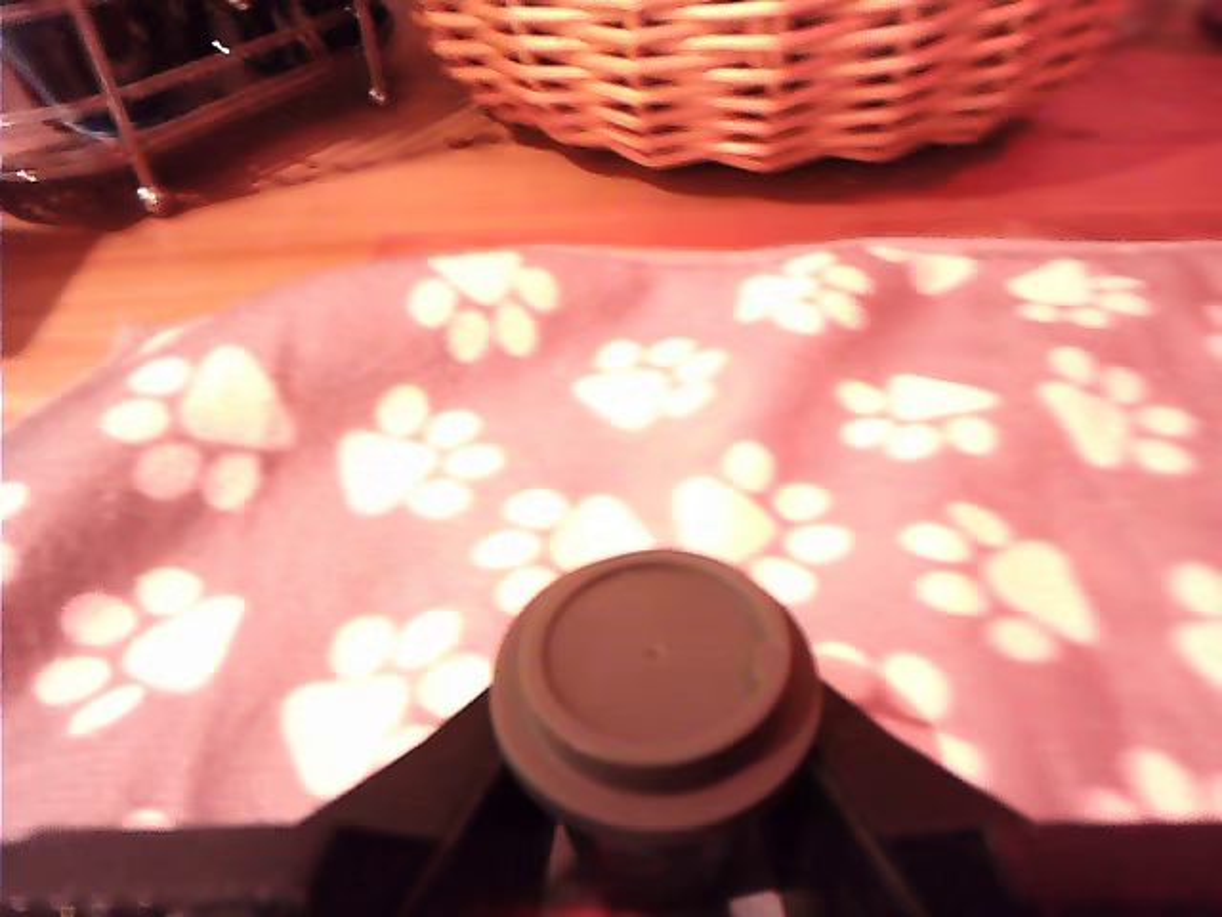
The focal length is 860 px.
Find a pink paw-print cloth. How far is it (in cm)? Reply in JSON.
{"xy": [631, 409], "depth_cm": 18.1}
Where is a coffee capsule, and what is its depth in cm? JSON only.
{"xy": [650, 684], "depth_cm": 8.6}
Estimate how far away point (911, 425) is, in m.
0.177
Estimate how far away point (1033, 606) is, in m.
0.145
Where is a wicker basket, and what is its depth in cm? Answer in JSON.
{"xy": [764, 79], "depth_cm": 21.8}
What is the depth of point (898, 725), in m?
0.130
